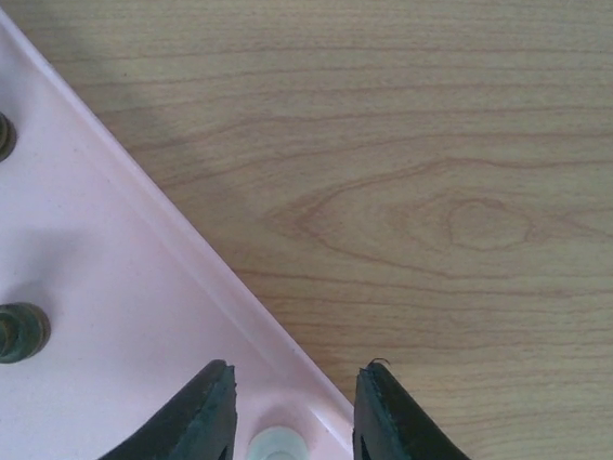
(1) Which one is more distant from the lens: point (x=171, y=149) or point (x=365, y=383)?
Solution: point (x=171, y=149)
